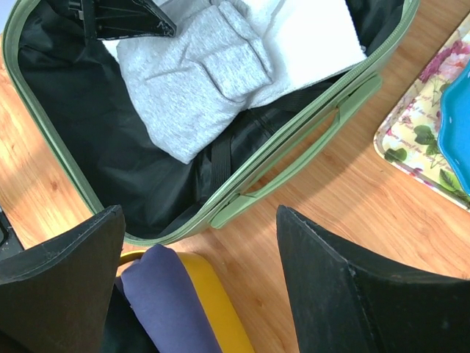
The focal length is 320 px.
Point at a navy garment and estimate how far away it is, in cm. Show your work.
Position in the image: (158, 290)
Edge pixels: (141, 322), (196, 295)
Span in pixels = sqrt((196 - 141)^2 + (322 - 295)^2) = 61 px
Actual span ≈ 5.0 cm
Depth = focal length * actual span / span in pixels = 320 * 5.0 / 61 = 26.2 cm
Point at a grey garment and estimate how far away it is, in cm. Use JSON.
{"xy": [193, 73], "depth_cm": 33.6}
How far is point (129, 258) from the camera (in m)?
0.32
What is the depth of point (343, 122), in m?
0.30
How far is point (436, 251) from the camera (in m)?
0.32
